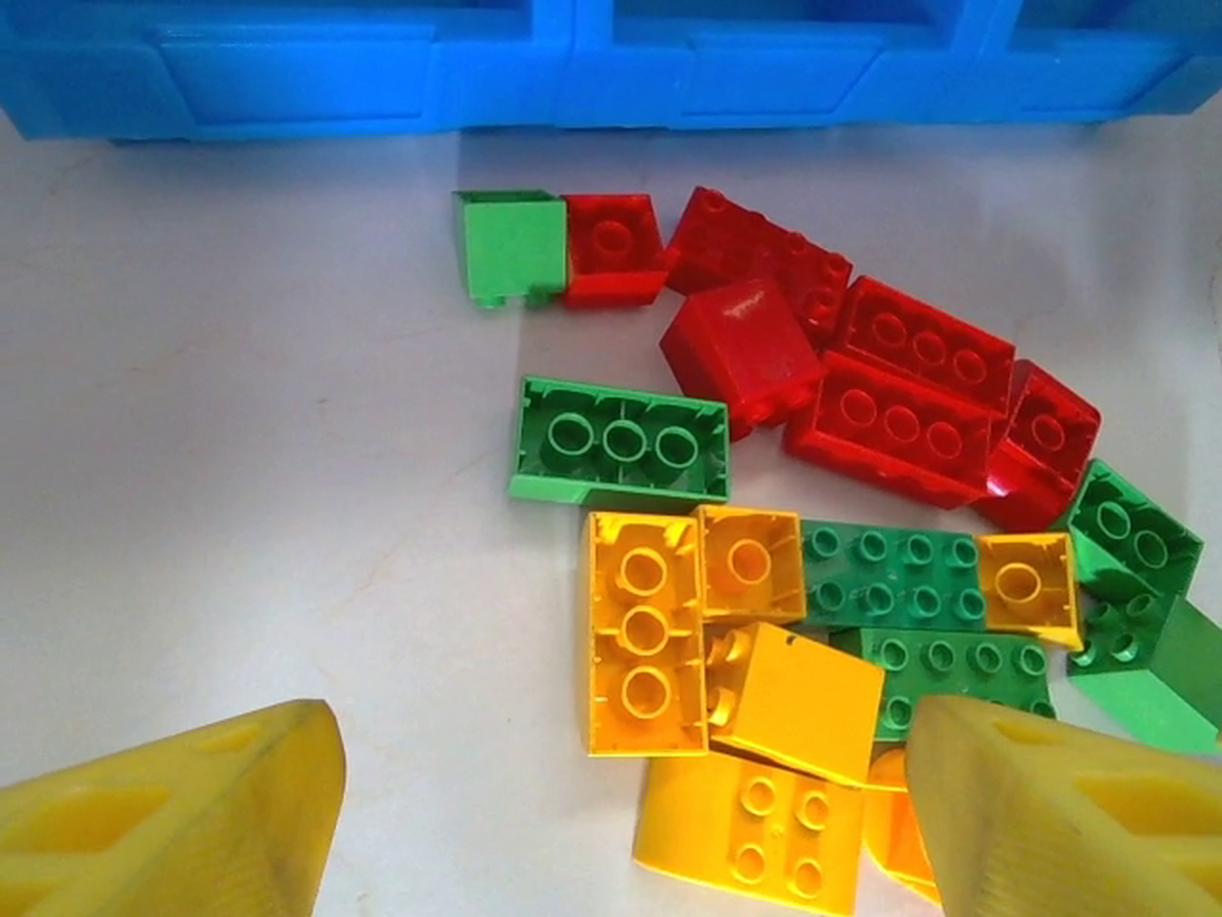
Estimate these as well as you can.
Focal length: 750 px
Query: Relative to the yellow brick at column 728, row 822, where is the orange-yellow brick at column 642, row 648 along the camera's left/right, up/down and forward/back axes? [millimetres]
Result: left 22 mm; up 43 mm; forward 8 mm
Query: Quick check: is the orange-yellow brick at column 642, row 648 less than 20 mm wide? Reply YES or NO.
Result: NO
